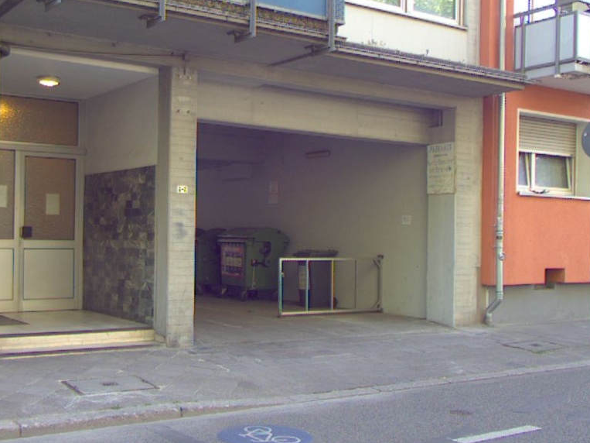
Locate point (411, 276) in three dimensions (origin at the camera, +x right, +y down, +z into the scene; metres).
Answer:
(1.91, 0.90, 13.46)

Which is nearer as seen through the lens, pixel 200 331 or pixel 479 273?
pixel 200 331

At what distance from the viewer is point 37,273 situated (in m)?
10.7

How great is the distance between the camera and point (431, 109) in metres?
13.1

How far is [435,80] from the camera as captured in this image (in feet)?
38.8

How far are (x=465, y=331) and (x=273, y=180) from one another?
5.85 meters

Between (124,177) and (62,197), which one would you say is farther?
(62,197)

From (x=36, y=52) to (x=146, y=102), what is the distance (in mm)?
1627

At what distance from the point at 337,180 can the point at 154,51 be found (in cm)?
634

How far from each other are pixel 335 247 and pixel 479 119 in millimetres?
3491

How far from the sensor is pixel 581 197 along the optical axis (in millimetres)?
14643

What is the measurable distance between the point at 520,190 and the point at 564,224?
1.35m

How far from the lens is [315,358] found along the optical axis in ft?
29.8

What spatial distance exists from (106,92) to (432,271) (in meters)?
5.97

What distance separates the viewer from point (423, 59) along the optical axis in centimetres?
1084

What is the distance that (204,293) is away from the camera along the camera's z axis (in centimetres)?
1548

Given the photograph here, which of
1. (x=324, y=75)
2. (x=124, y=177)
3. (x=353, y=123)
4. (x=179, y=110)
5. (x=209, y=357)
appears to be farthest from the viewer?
(x=353, y=123)

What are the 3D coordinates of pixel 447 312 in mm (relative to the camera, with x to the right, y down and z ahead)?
(2355, 1396, 12692)

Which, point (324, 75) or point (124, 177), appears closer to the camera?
point (124, 177)

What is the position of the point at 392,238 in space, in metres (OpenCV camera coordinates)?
(1.64, 0.28, 13.82)

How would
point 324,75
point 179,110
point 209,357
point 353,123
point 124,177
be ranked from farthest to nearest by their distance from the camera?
1. point 353,123
2. point 324,75
3. point 124,177
4. point 179,110
5. point 209,357

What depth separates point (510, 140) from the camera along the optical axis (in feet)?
43.7

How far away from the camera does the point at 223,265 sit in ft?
52.3
